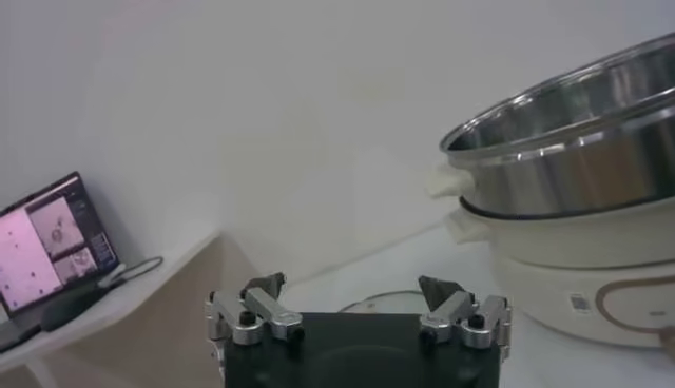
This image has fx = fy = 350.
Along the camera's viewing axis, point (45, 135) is 0.794 m out.
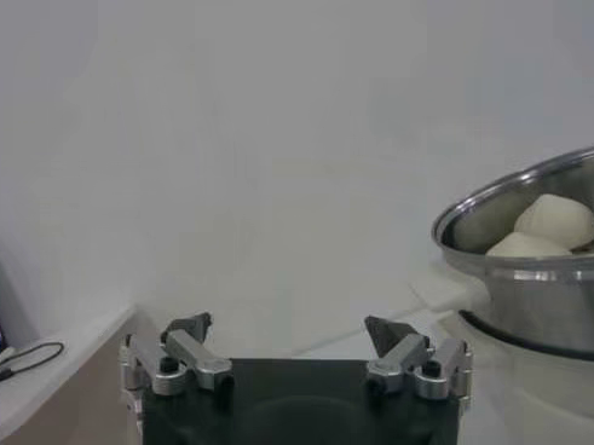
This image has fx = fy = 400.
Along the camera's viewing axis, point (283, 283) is 0.722 m out.
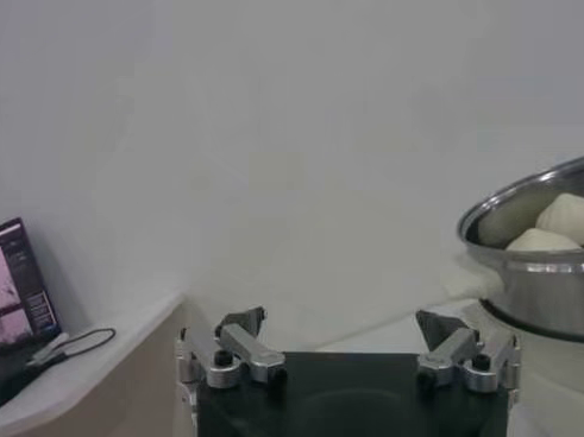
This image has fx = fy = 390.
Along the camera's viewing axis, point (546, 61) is 0.610 m out.
